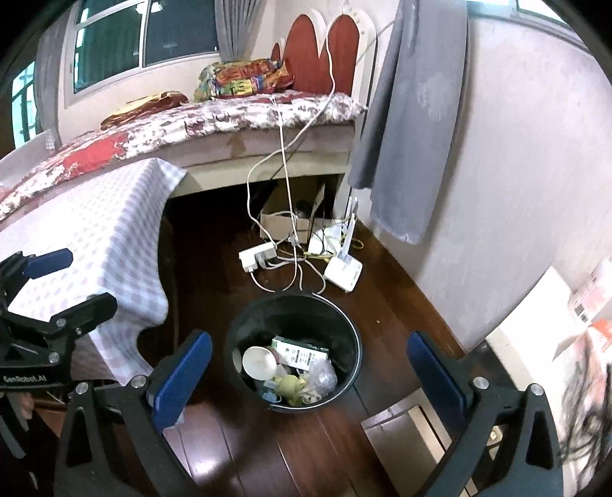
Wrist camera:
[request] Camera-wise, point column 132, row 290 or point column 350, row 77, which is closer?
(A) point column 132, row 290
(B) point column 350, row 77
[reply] A
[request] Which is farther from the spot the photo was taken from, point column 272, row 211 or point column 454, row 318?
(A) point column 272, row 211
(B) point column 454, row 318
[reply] A
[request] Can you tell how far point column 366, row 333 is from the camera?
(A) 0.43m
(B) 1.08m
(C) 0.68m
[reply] C
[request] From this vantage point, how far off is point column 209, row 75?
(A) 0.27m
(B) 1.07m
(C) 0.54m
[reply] B
